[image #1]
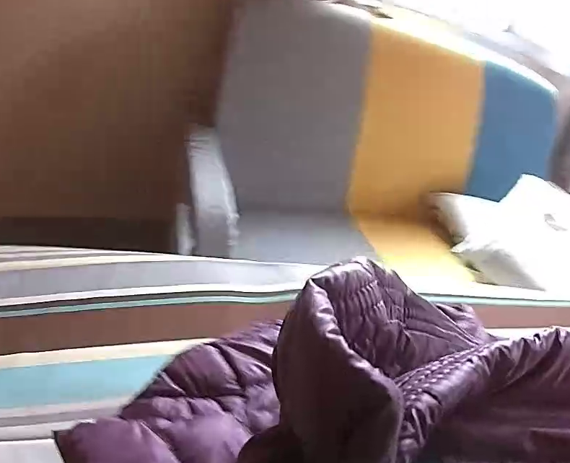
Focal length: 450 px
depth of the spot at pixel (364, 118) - 112.2 centimetres
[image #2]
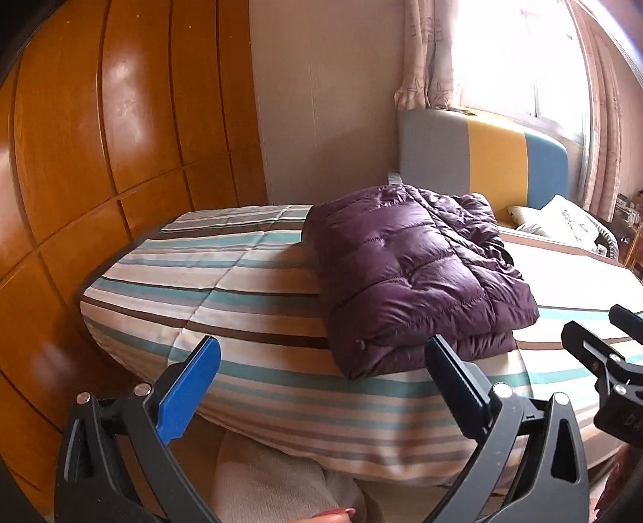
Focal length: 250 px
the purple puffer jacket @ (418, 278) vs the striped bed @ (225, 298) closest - the purple puffer jacket
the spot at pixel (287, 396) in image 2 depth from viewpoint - 22.7 centimetres
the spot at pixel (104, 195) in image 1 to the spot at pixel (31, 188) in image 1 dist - 27.3 centimetres
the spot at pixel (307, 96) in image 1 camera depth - 107.1 centimetres
